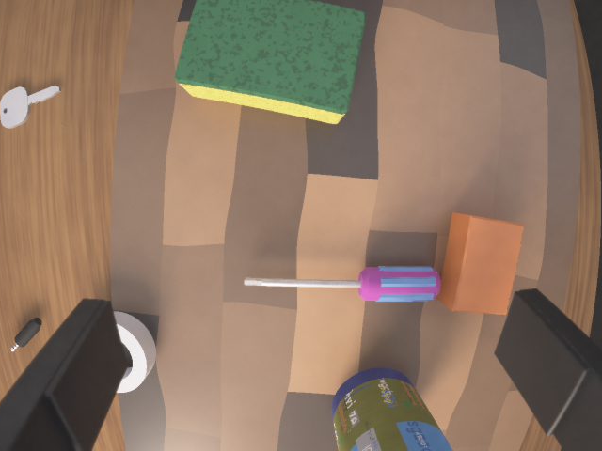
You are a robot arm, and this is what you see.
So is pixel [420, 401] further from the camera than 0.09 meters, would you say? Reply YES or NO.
YES
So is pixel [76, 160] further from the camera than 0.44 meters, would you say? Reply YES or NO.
NO
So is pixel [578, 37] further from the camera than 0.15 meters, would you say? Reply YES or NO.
YES
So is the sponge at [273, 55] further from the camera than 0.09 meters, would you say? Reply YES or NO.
YES
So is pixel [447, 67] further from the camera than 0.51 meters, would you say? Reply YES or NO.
NO
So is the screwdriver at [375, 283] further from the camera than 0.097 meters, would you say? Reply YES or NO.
YES
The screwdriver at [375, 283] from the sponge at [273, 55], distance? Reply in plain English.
About 0.132 meters, straight-line.
